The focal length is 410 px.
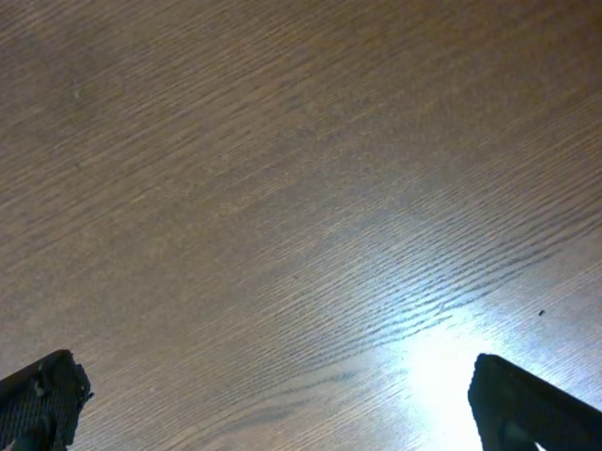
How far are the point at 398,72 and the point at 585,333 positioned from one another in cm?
23.1

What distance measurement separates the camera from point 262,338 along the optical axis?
0.26 m

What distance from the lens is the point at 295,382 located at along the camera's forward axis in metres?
0.27

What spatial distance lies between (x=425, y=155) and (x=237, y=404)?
20.0 centimetres

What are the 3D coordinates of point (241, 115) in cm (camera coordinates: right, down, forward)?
(-3.5, -6.5, 23.8)

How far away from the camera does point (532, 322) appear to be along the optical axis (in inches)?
11.60

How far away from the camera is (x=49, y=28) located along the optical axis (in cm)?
21.1

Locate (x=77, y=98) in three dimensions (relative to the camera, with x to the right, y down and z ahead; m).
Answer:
(-0.126, -0.072, 0.219)

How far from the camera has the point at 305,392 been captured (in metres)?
0.27

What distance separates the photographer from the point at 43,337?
232 millimetres

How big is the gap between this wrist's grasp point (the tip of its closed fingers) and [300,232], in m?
0.16

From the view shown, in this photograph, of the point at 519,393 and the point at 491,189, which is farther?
the point at 491,189

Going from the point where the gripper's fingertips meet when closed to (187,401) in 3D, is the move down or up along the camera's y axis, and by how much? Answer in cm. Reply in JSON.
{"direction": "down", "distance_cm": 7.8}

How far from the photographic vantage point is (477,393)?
0.312ft

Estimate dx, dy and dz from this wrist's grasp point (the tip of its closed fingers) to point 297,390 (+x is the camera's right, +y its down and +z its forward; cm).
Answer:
(0.4, 7.4, 17.4)

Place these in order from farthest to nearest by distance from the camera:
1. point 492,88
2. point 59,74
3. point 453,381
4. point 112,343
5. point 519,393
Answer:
point 453,381, point 492,88, point 112,343, point 59,74, point 519,393

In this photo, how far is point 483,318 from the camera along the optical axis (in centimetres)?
28.7

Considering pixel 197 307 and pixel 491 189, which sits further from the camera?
pixel 491 189

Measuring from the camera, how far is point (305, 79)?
9.52 inches

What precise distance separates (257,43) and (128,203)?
0.12 m

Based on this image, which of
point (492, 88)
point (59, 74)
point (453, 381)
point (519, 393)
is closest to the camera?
point (519, 393)

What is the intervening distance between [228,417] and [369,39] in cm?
25.3

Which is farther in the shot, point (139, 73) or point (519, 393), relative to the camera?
point (139, 73)

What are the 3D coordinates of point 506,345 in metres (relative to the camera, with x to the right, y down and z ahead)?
(0.143, 0.084, 0.293)

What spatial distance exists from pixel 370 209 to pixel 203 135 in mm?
112

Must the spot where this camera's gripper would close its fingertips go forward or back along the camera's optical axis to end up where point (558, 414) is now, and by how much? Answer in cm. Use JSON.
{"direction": "back", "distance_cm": 2.5}

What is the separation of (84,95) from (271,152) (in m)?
0.11
